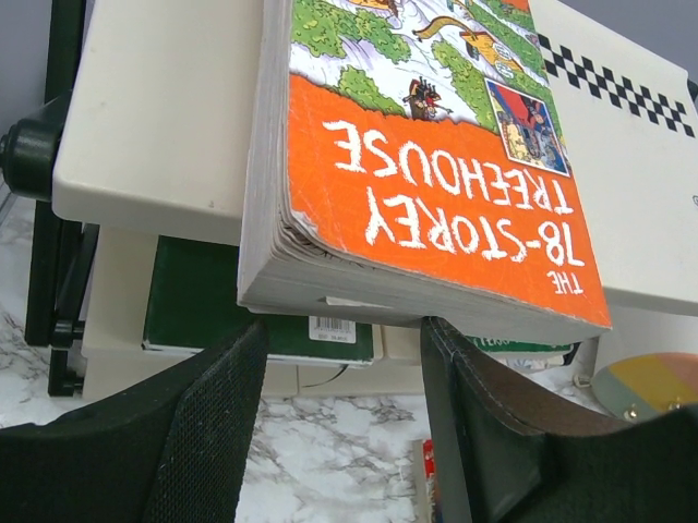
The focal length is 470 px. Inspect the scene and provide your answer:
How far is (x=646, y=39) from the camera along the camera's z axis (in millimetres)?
496

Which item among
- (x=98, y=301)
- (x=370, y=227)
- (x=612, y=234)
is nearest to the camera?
(x=370, y=227)

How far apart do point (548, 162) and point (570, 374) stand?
0.773 m

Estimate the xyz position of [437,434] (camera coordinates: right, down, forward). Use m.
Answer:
(0.024, 0.046, 0.124)

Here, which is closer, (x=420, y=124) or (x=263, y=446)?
(x=420, y=124)

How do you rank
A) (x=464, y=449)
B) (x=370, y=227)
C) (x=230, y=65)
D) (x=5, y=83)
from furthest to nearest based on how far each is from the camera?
(x=5, y=83)
(x=230, y=65)
(x=370, y=227)
(x=464, y=449)

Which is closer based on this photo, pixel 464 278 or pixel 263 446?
pixel 464 278

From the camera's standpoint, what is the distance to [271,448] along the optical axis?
0.562 metres

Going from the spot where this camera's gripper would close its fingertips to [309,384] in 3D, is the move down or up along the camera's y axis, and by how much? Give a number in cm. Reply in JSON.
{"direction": "down", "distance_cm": 13.3}

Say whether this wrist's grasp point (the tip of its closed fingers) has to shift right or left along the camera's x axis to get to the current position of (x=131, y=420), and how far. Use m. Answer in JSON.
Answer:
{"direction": "left", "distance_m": 0.030}

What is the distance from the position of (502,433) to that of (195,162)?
0.455 feet

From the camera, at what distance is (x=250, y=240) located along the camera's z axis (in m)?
0.135

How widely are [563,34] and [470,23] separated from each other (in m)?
0.204

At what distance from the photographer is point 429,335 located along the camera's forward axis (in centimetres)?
13.5

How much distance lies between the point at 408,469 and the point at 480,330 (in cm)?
53.3

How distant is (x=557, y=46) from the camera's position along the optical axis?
0.341m

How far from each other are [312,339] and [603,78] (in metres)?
0.297

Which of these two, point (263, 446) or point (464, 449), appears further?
point (263, 446)

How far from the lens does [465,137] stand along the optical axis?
0.158m

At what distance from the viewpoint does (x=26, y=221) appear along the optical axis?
541 millimetres

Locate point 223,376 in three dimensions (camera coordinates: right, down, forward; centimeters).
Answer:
(-2.7, 2.5, 10.2)

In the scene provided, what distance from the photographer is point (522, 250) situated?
5.93 inches

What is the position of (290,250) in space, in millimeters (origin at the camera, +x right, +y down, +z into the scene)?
(-14, -3, 112)

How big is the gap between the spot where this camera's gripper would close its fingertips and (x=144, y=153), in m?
0.088

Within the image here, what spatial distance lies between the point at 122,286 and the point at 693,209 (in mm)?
424

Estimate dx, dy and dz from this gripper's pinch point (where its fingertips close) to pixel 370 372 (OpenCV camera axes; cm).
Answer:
(3.1, 12.8, 48.2)

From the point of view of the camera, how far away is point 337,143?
0.126 meters
